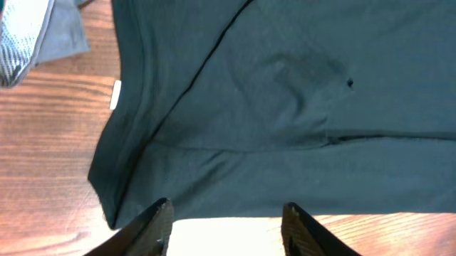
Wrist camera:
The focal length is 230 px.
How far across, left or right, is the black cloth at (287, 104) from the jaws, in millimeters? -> Right by 68 millimeters
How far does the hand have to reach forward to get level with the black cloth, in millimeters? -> Around 181 millimeters
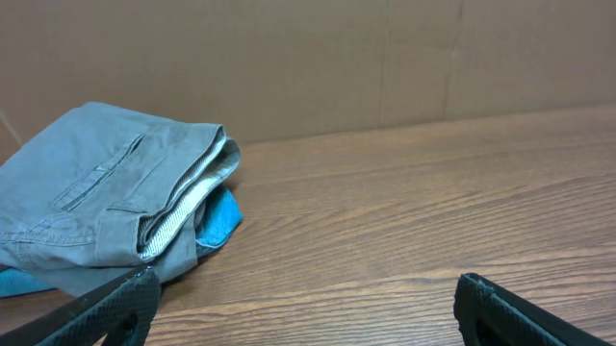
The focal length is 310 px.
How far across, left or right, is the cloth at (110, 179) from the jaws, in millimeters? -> Left by 214 millimeters
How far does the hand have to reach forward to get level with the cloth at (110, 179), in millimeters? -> Around 226 millimeters
